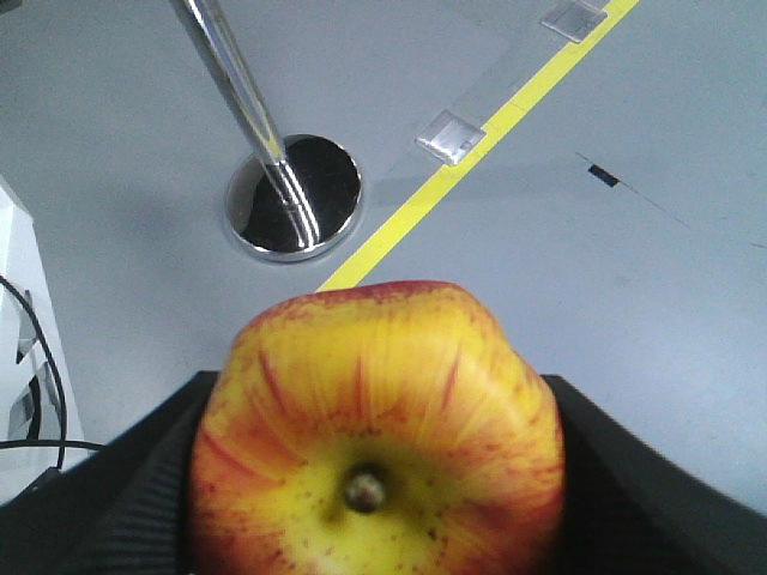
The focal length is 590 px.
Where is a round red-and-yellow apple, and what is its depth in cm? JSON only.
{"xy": [379, 437], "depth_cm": 9.4}
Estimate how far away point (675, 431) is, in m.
1.048
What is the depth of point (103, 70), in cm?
161.9
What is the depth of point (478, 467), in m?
0.093
